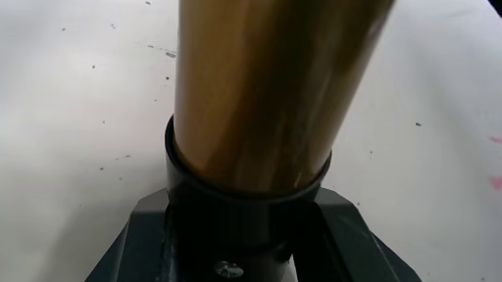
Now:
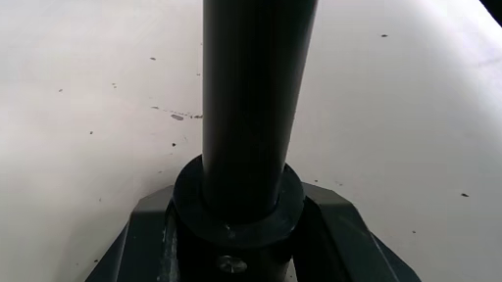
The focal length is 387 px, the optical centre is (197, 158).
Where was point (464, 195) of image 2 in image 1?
[417, 125]
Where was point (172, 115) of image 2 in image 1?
[166, 53]
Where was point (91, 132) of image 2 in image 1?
[93, 66]
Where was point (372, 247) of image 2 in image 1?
on the gripper
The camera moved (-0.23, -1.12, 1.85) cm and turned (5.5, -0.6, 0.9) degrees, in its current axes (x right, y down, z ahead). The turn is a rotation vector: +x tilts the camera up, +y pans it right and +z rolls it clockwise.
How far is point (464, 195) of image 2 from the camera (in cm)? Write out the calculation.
Same point in image 1: (417, 125)
Lens distortion: small
Corrected for the turn = (417, 125) rotated by (-5.5, 0.6, -0.9) degrees = (421, 159)
Parallax in x = 421 - 464 = -43 px
Pixels from centre = 421 - 197 = 224 px
Depth = (focal length * move right - pixels from centre * move ahead) / parallax = (387 * (-0.23) - 224 * 1.85) / (-43) = (-89.01 - 414.4) / (-43) = -503.41 / (-43) = 11.7 cm
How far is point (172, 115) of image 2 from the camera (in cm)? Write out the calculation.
Same point in image 1: (166, 53)
Lens distortion: small
Corrected for the turn = (166, 53) rotated by (-5.5, 0.6, -0.9) degrees = (169, 93)
Parallax in y = 93 - 115 = -22 px
Pixels from centre = 93 - 158 = -65 px
Depth = (focal length * move down - pixels from centre * move ahead) / parallax = (387 * (-1.12) - (-65) * 1.85) / (-22) = (-433.44 - (-120.25)) / (-22) = -313.19 / (-22) = 14.2 cm
